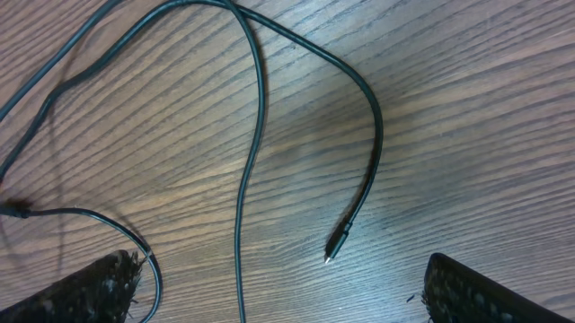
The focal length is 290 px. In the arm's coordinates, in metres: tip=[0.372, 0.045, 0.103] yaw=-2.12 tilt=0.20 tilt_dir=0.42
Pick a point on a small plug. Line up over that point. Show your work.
Small plug: pixel (340, 234)
Spot straight below the gripper: (312, 161)
Error right in the picture: about 0.021 m
Error up in the picture: about -0.049 m
Picture right, in the arm's axes = (cos(yaw), sin(yaw)) = (cos(-2.12), sin(-2.12)) = (-0.522, -0.853)
Picture up, in the arm's axes = (-sin(yaw), cos(yaw)) = (0.853, -0.522)
Move = error right * picture right + error up * picture up = 0.021 * (-0.522, -0.853) + (-0.049) * (0.853, -0.522) = (-0.053, 0.008) m
New position = tip + move = (0.372, 0.045) + (-0.053, 0.008) = (0.319, 0.053) m
Distance to move = sqrt((-0.053)^2 + 0.008^2) = 0.054 m
Already lined up (within 0.02 m)? 0.054 >= 0.02, so no
